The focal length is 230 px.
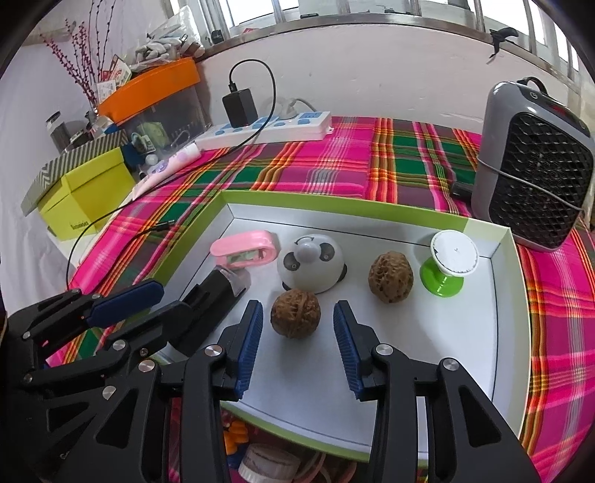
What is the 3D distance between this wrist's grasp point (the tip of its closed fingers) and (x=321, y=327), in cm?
1.9

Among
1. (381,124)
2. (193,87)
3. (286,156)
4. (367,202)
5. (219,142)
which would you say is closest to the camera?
(367,202)

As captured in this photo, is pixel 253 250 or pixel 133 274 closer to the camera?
pixel 253 250

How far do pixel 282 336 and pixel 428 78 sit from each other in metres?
0.49

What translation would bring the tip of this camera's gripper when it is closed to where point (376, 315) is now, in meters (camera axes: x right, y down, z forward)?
(0.048, 0.004, 0.001)

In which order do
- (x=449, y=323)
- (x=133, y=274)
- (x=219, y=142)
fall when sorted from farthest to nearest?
(x=219, y=142), (x=133, y=274), (x=449, y=323)

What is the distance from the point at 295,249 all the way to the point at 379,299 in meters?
0.06

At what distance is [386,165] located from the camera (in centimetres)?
23.7

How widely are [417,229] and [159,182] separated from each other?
38.6 cm

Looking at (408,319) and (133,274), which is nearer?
(408,319)

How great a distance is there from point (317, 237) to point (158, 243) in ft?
0.60

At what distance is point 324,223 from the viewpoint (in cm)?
17.6

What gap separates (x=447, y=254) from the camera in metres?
0.11

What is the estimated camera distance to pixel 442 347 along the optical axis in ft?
0.35

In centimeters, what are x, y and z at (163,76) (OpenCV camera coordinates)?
(-27.2, -35.3, 30.8)

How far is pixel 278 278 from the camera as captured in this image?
16.3 cm

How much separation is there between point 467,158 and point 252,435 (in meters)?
0.37

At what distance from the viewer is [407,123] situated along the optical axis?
0.32 meters

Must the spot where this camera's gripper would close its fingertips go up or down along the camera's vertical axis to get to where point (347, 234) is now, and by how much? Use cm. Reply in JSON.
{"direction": "up", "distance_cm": 4.8}

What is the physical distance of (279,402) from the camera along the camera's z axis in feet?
0.35

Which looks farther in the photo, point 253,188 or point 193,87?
point 193,87

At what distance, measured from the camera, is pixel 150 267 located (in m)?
0.20

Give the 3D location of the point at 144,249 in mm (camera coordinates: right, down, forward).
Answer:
(-177, 0, 225)

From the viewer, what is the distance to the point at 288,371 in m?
0.12

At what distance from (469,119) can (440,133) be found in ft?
0.45

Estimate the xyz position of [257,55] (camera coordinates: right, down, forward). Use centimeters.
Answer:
(-8.5, -42.4, 36.3)

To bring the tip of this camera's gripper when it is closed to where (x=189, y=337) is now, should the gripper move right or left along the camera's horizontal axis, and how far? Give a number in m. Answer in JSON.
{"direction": "left", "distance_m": 0.068}
